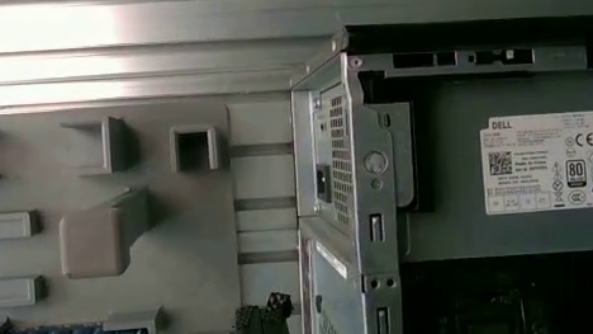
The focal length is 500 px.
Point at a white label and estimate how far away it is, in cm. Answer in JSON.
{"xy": [548, 161], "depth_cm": 22.0}
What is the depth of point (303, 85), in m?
0.34
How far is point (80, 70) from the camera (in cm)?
37.4
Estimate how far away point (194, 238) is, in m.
0.37
